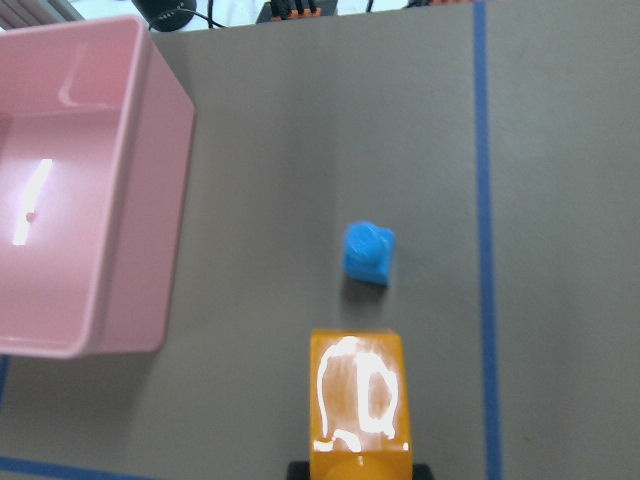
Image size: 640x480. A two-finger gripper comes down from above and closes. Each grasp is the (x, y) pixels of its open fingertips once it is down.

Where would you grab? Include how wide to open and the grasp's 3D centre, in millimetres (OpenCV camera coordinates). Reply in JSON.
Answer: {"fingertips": [[335, 249], [407, 260]], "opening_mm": 52, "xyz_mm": [35, 12, 329]}

